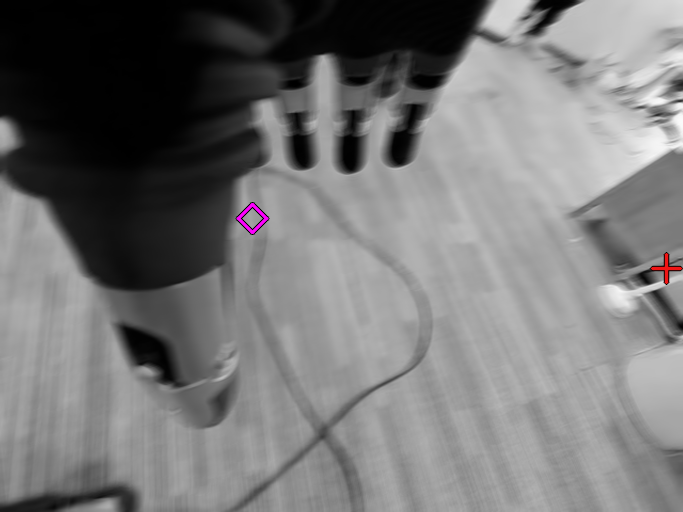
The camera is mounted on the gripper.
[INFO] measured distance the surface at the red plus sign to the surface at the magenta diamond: 66.3 inches.
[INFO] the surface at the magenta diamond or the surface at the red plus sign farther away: The surface at the red plus sign.
